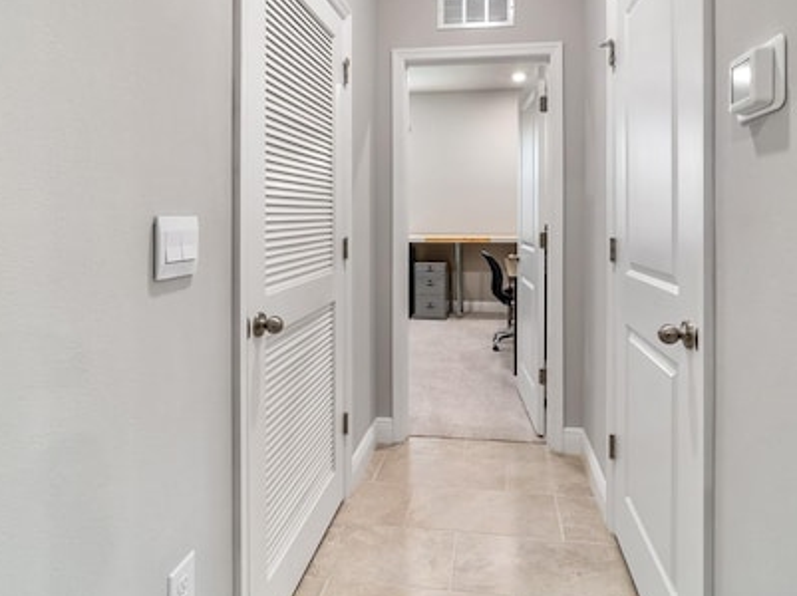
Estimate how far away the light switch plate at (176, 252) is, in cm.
106.5
